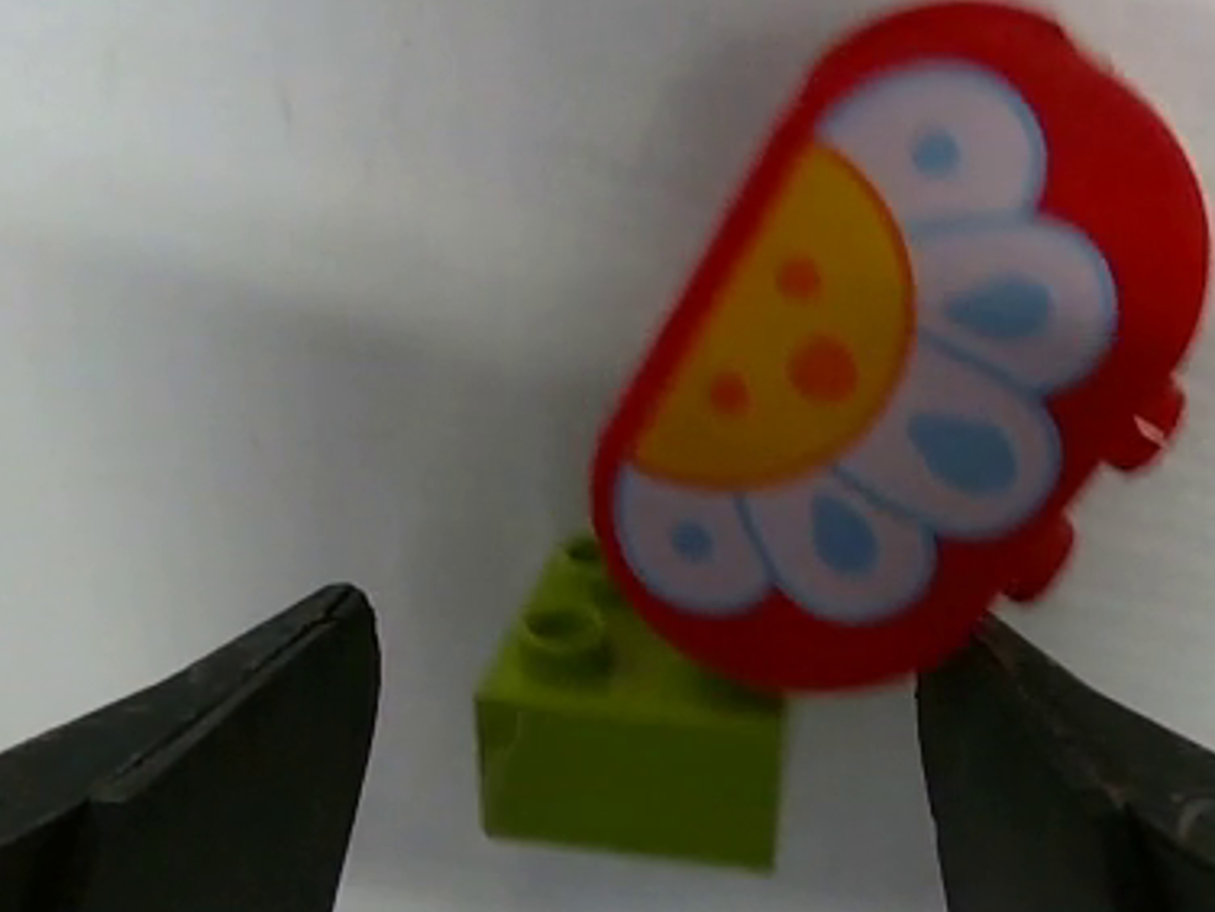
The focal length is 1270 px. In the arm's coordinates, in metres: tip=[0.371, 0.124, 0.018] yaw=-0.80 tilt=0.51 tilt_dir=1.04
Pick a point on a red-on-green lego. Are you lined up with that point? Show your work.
Red-on-green lego: pixel (622, 748)
Spot straight below the gripper: (641, 620)
Offset right in the picture ~ 0.003 m
Offset up in the picture ~ 0.000 m
Picture right, in the arm's axes = (cos(yaw), sin(yaw)) = (cos(-0.80), sin(-0.80)) = (0.697, -0.717)
Picture up, in the arm's axes = (-sin(yaw), cos(yaw)) = (0.717, 0.697)
Move = offset right * picture right + offset up * picture up = 0.003 * (0.697, -0.717) + 0.000 * (0.717, 0.697) = (0.002, -0.002) m
Target = tip + move = (0.371, 0.124) + (0.002, -0.002) = (0.373, 0.122) m
Distance to move = sqrt(0.002**2 + (-0.002)**2) = 0.003 m
Lined up (within 0.02 m)? 0.003 < 0.02, so yes
